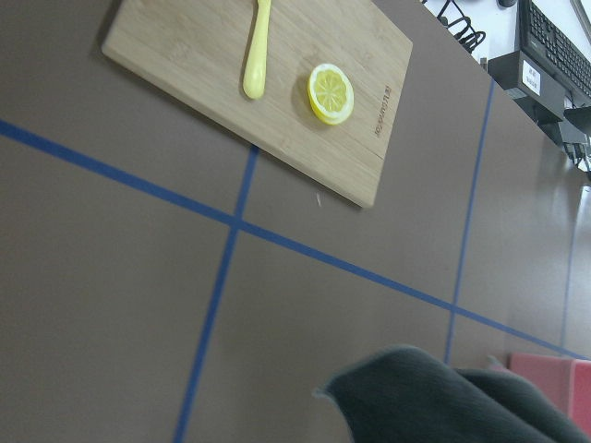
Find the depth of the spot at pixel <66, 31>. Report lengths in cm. Roughly 33.9 cm
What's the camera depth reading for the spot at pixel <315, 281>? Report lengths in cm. Roughly 48.9 cm
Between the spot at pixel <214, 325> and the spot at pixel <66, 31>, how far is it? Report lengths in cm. Roughly 28.1 cm
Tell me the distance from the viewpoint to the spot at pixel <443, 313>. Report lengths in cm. Roughly 63.6 cm
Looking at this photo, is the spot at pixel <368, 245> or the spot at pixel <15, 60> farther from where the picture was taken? The spot at pixel <368, 245>
